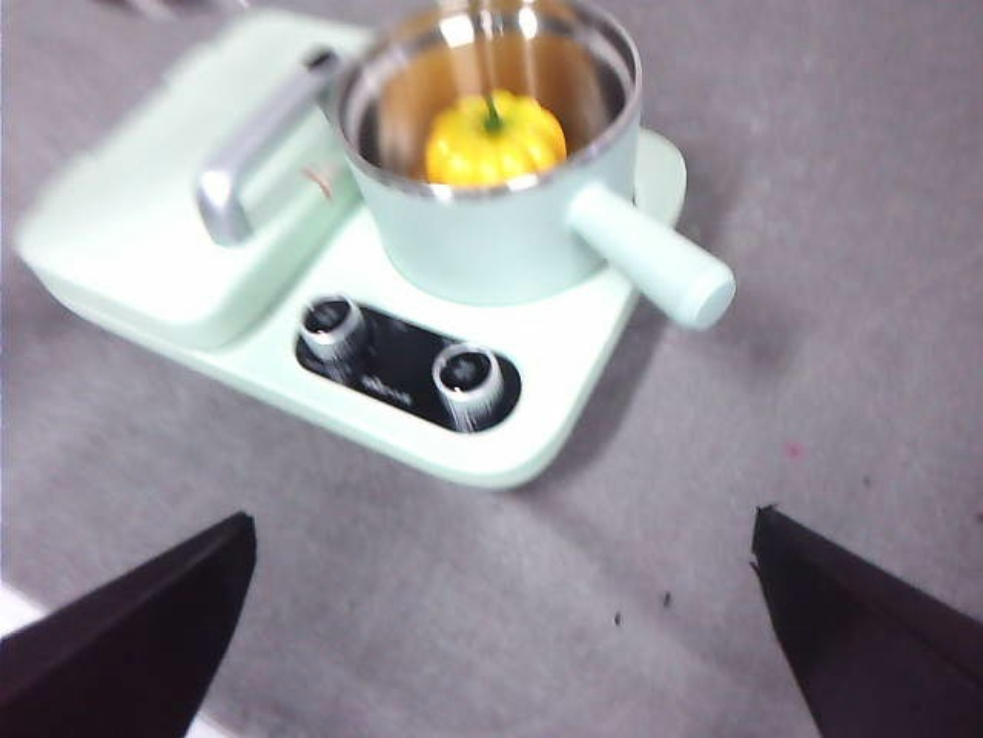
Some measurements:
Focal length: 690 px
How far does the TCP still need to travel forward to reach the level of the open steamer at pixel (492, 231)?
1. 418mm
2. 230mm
2
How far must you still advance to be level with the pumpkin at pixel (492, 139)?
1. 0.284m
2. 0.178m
1
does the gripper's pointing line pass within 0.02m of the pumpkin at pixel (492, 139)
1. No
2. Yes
1
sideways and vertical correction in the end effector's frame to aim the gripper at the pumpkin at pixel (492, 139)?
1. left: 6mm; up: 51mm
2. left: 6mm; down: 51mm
1
